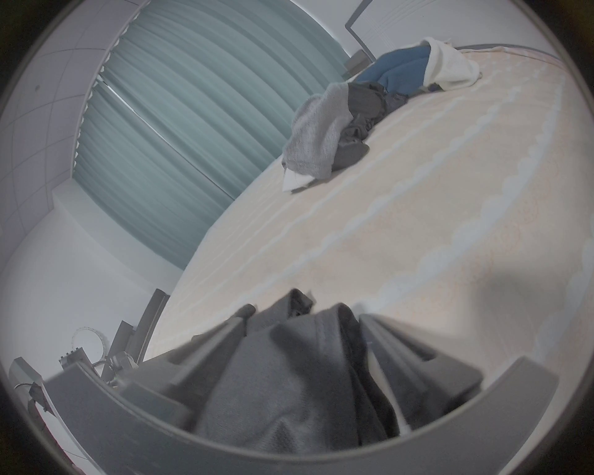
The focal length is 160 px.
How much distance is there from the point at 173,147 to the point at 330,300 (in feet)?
6.160

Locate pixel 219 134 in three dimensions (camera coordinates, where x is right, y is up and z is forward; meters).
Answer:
(-0.690, 0.930, 1.203)

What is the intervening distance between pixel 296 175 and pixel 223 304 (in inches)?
9.83

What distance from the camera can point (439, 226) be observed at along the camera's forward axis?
0.284ft

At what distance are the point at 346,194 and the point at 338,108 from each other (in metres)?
0.166

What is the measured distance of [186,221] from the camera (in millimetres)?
1705

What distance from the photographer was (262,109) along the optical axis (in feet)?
3.676

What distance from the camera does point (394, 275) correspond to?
0.094 metres

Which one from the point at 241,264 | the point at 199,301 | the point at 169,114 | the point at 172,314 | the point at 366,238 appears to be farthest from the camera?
the point at 169,114

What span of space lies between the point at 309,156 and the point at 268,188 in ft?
1.169

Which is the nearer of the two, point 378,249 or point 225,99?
point 378,249

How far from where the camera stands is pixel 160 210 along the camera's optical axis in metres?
1.559

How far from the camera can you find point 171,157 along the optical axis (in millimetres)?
1245

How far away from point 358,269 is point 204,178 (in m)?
1.755

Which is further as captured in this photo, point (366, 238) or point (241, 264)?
point (241, 264)

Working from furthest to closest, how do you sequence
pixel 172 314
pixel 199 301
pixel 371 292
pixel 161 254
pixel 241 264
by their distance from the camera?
pixel 161 254, pixel 172 314, pixel 199 301, pixel 241 264, pixel 371 292

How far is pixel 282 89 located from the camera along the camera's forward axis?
103.1 cm

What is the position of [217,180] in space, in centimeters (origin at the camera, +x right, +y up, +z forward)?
(-79.5, 57.3, 146.6)

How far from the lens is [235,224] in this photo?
55.3 cm

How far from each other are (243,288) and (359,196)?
0.195m

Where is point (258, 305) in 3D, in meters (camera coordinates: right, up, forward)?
(-0.043, -0.077, 0.171)

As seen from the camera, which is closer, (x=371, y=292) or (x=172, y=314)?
(x=371, y=292)

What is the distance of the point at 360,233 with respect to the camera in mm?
136
